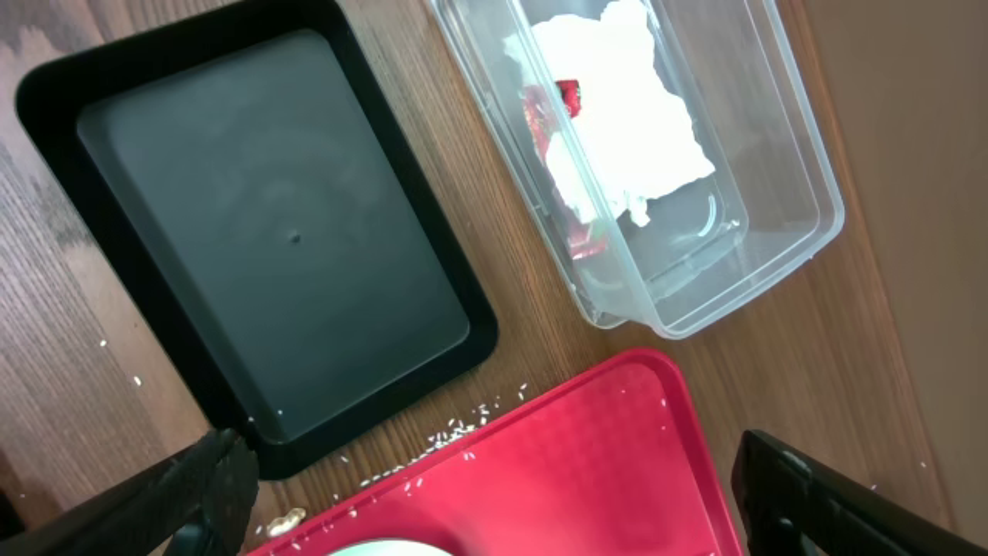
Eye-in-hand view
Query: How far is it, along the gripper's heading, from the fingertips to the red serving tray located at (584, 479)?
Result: 23.0cm
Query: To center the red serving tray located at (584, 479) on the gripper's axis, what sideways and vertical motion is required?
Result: 7.5cm to the right, 26.1cm down
